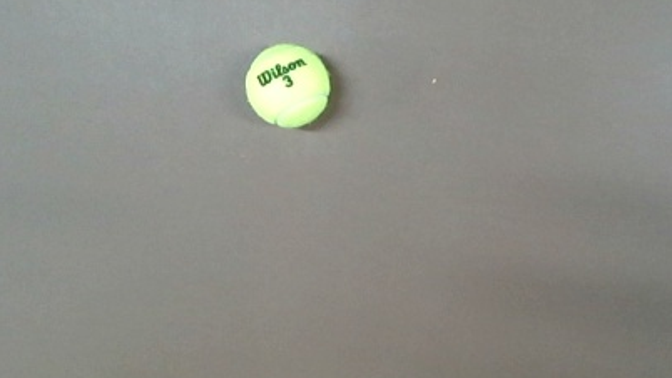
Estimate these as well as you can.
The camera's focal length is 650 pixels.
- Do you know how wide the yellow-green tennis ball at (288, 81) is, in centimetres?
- 6.7 cm.
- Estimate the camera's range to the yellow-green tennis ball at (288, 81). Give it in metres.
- 0.514 m.
